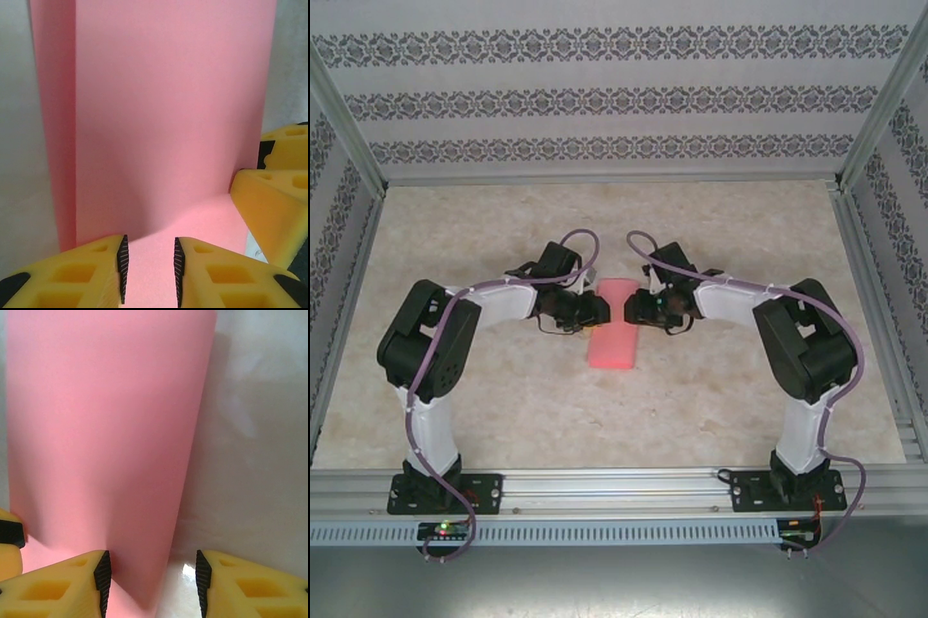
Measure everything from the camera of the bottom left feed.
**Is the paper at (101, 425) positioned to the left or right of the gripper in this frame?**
Left.

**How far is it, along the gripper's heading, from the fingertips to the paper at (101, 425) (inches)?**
Approximately 1.1 inches.

